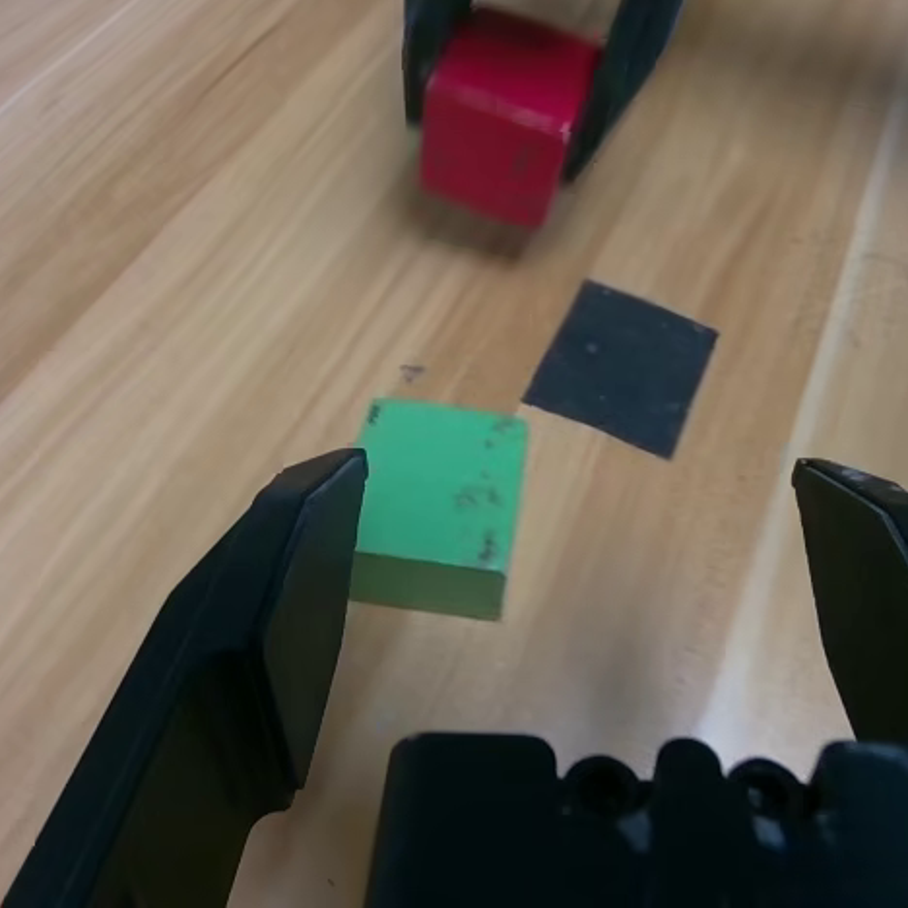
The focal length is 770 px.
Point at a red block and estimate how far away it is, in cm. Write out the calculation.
Position in the image: (513, 78)
Opposite edges: (469, 205), (529, 23)
Size in pixels = sqrt((529 - 469)^2 + (205 - 23)^2) = 192 px
True size: about 5.3 cm
Distance from the camera = focal length * true size / size in pixels = 770 * 5.3 / 192 = 21.3 cm
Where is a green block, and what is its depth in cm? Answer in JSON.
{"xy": [439, 515], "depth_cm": 17.0}
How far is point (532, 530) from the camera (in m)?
0.21
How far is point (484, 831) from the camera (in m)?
0.06
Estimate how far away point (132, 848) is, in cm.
6.1
